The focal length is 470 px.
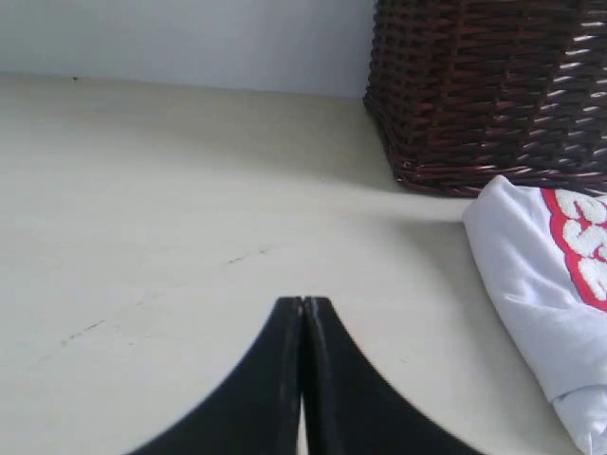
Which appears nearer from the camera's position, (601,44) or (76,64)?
(601,44)

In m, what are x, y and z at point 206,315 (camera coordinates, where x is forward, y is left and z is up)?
(0.317, 0.065, -0.074)

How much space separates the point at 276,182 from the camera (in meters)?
0.462

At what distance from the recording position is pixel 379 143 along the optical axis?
1.801 ft

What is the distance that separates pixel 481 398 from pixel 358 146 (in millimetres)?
321

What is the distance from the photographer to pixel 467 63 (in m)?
0.381

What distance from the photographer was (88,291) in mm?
326

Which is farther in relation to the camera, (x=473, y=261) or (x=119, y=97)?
(x=119, y=97)

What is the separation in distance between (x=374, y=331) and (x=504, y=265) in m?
0.105

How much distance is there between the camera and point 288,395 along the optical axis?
2.91 inches

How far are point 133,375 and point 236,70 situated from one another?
0.459 meters

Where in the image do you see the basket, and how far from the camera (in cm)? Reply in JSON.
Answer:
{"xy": [493, 90], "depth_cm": 39.3}

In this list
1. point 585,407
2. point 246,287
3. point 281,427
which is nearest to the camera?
point 281,427

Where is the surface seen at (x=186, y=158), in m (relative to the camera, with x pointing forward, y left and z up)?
(0.485, 0.120, 0.050)

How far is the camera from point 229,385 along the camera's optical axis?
7.6cm

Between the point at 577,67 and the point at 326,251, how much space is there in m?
0.248

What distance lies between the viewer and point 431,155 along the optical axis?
1.431 feet

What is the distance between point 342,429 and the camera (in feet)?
0.209

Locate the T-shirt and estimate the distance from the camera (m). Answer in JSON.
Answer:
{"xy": [536, 275], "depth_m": 0.309}
